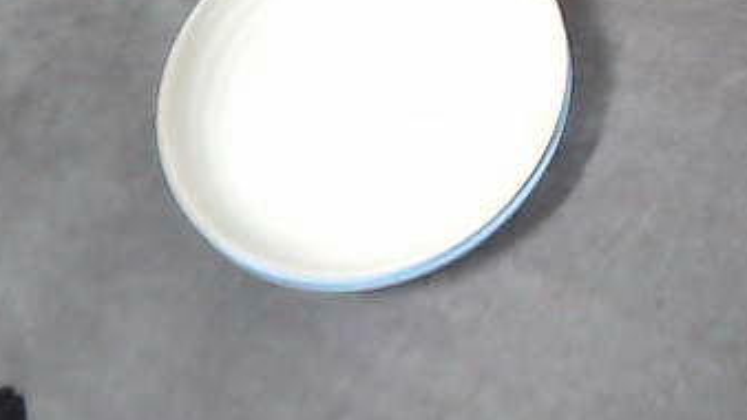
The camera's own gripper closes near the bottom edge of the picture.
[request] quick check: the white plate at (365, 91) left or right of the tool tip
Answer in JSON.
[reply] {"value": "left"}
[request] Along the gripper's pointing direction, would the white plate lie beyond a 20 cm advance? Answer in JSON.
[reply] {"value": true}
